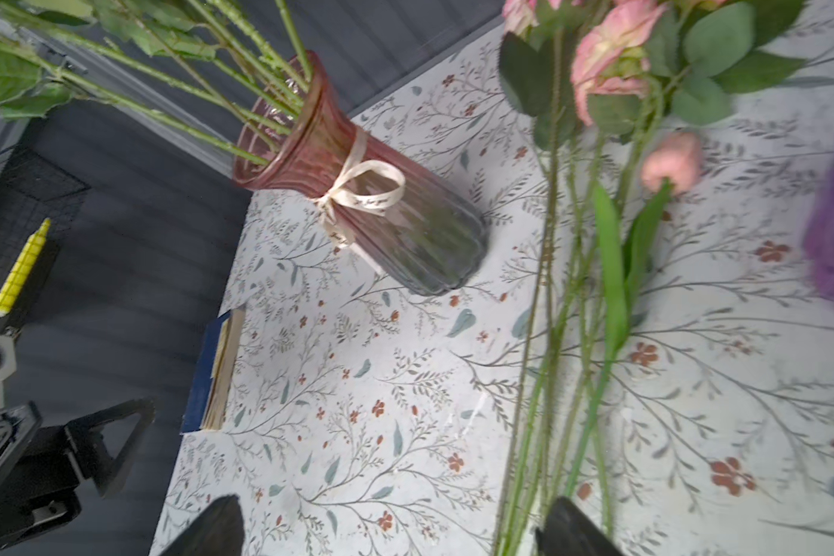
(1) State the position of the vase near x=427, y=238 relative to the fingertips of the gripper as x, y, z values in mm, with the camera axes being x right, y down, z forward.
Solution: (30, -91, 245)
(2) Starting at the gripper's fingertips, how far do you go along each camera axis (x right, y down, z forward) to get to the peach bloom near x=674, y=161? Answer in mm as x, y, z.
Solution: (189, -131, 173)
